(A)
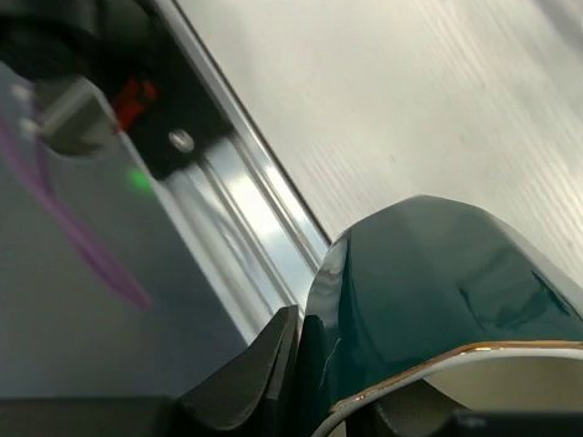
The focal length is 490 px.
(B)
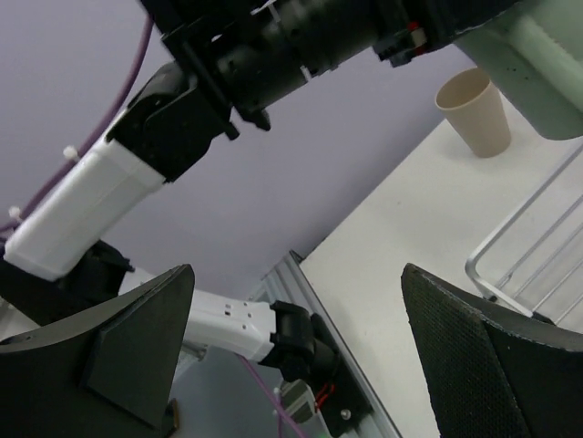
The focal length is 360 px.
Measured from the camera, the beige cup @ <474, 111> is 51.4 centimeters away.
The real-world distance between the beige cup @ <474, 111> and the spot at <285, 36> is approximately 39.4 centimeters.
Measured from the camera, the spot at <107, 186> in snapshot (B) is 27.7 centimeters away.
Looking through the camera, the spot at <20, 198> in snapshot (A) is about 41.4 centimeters away.
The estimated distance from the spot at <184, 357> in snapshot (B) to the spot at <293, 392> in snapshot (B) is 38.9 centimeters.
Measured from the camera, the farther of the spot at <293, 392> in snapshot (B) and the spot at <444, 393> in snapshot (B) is the spot at <293, 392> in snapshot (B).
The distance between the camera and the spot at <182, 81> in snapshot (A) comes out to 35.0 centimeters.
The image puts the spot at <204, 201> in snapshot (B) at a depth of 68.2 centimeters.
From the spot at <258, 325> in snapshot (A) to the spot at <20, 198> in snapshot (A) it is 22.9 centimeters.
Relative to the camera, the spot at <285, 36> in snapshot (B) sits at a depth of 22.4 centimeters.
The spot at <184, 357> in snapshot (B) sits 85.1 centimeters from the camera.
